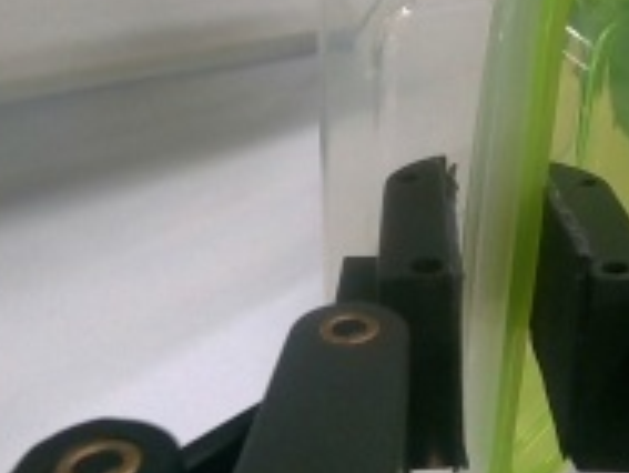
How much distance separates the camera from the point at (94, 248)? From the viewpoint of this photo, the point at (94, 248) is 28.1cm away.
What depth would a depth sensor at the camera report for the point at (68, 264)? Along the camera's viewing axis, the point at (68, 264) is 27.3cm out.
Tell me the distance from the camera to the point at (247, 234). In this image, the depth of the point at (247, 234) is roughly 31.9cm.
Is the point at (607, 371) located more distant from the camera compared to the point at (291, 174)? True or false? false
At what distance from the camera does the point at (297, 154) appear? The camera sees the point at (297, 154) at a depth of 35.9cm.
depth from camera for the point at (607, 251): The range from the camera to the point at (607, 251) is 8.3cm.
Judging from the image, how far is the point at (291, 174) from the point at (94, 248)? The distance of the point at (291, 174) from the point at (94, 248) is about 10.3cm.
